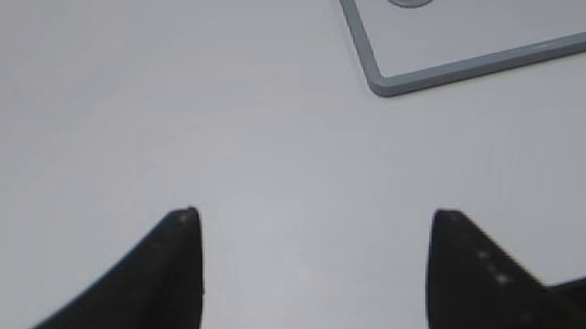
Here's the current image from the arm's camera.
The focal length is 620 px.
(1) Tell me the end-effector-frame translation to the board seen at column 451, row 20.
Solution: Right 93 mm / down 26 mm / forward 295 mm
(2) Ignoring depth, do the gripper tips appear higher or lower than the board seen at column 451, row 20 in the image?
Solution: Lower
